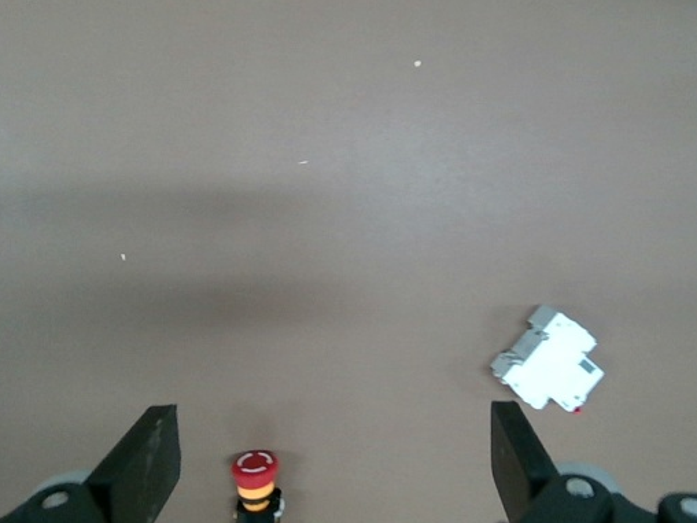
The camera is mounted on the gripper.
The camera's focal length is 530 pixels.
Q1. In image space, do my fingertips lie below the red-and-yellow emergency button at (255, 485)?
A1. no

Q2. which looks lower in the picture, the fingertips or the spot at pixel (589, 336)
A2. the fingertips

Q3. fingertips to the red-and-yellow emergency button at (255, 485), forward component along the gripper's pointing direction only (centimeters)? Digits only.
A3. 24.1

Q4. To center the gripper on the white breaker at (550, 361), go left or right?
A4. right

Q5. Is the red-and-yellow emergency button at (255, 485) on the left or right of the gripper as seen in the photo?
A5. left

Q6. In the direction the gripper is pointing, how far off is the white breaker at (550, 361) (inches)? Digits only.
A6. 10.5

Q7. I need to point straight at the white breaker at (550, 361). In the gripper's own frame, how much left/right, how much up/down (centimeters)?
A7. right by 16.5, down by 9.1

